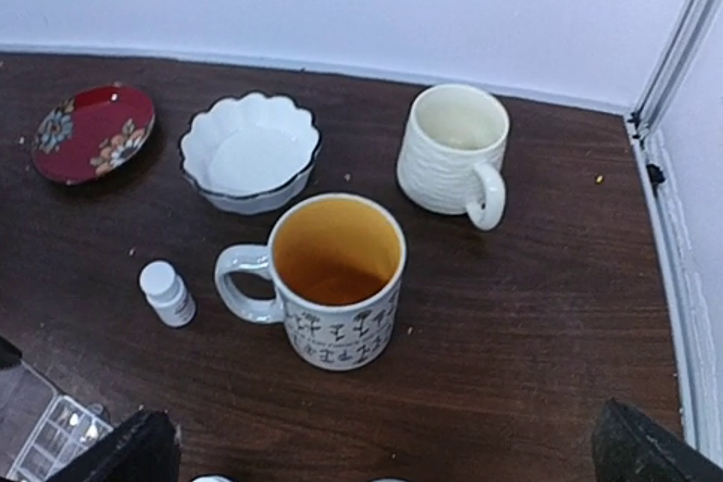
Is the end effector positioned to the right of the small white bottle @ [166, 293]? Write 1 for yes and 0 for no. 1
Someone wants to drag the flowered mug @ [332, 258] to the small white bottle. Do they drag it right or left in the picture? left
